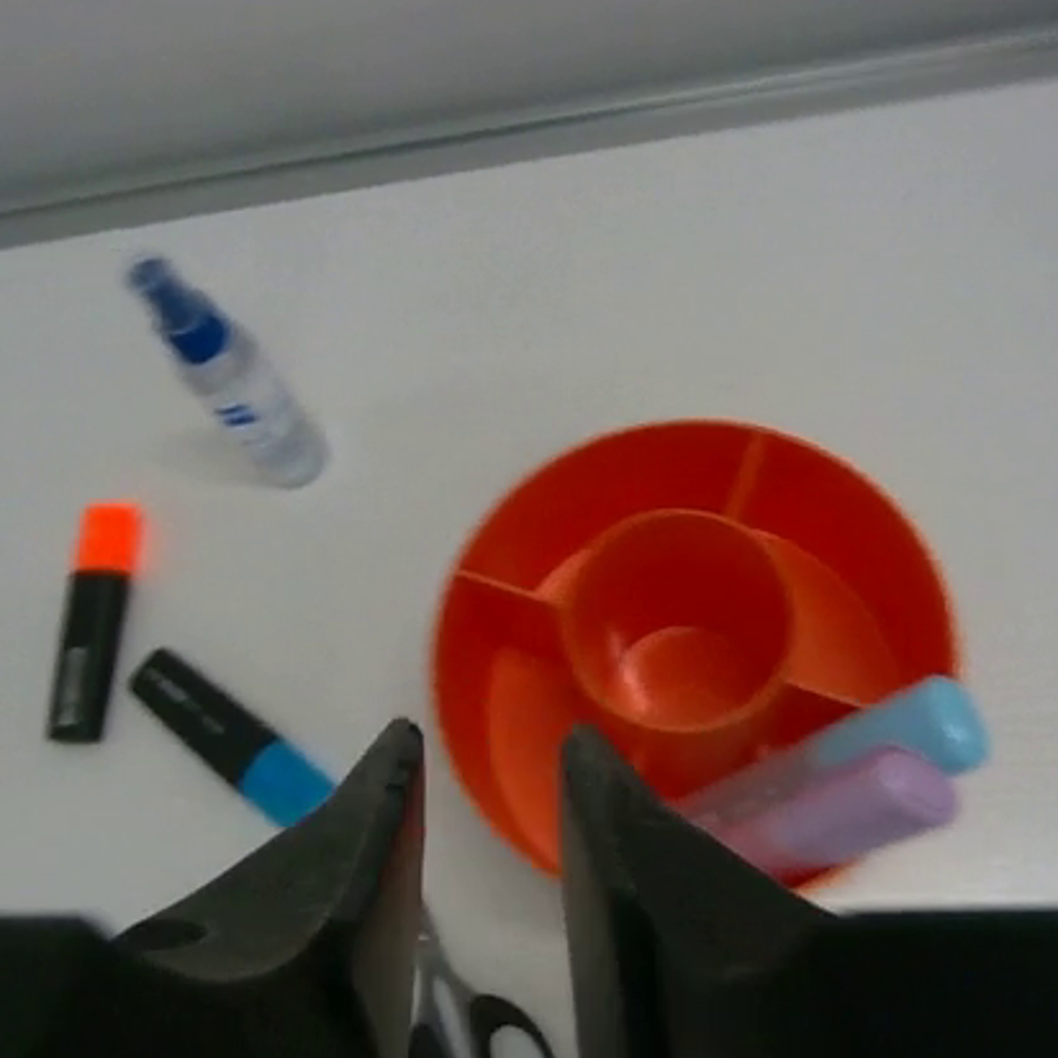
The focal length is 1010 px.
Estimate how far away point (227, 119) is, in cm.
54.3
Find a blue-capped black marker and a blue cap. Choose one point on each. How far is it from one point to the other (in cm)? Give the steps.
Blue-capped black marker: at (242, 748), depth ~ 38.5 cm
Blue cap: at (191, 324), depth ~ 35.1 cm
Offset across the image ~ 15.3 cm
Depth offset = 38.5 - 35.1 = 3.4 cm
Total distance = sqrt(offset across the image**2 + depth offset**2) = sqrt(15.3**2 + 3.4**2) = 15.7 cm
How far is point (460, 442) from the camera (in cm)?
43.5
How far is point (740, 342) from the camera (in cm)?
42.5
